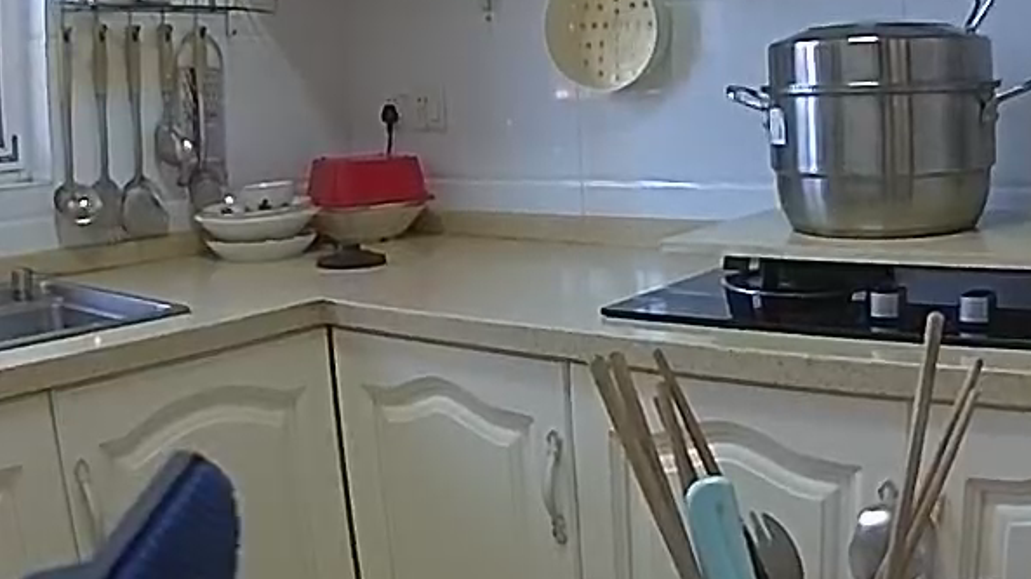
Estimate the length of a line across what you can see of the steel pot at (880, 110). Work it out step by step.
Real span ~ 29.4 cm
Edge pixels: (775, 185), (994, 71)
Span in pixels = sqrt((994 - 775)**2 + (185 - 71)**2) = 247 px
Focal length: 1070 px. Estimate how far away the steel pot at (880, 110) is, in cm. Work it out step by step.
Depth = focal length * real span / span in pixels = 1070 * 29.4 / 247 = 127.4 cm
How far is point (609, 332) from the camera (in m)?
1.172
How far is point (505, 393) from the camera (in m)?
1.251
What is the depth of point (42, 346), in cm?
110.2
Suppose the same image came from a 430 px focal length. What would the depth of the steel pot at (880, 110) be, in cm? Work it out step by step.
Depth = focal length * real span / span in pixels = 430 * 29.4 / 247 = 51.2 cm
